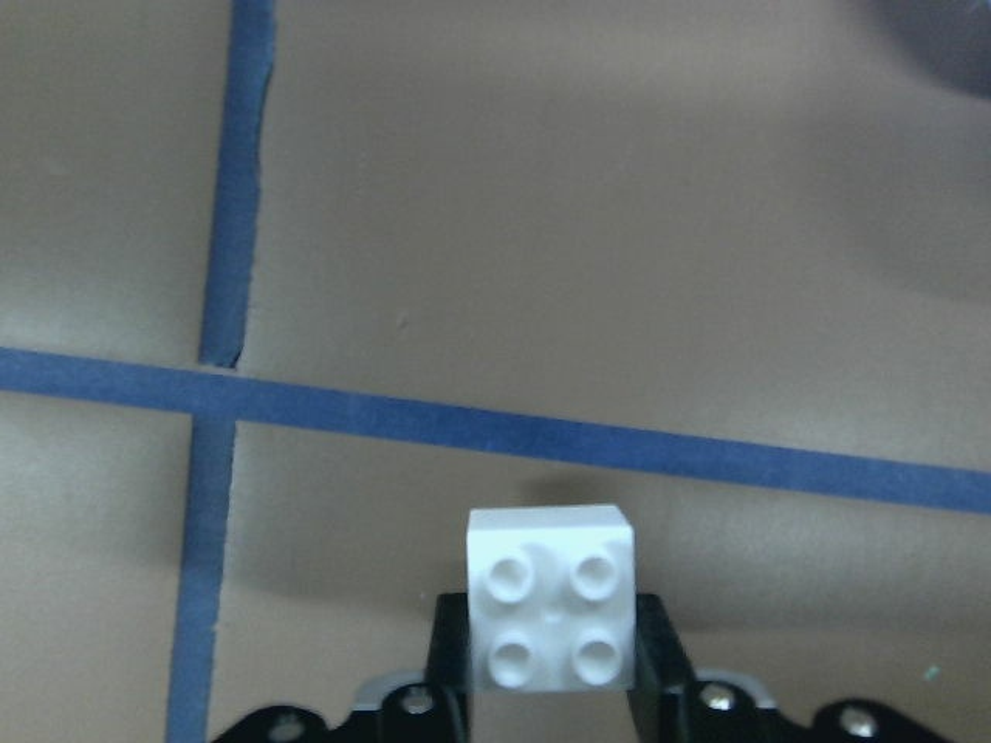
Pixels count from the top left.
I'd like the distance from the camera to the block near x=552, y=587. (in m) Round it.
0.13
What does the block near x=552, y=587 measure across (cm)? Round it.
3
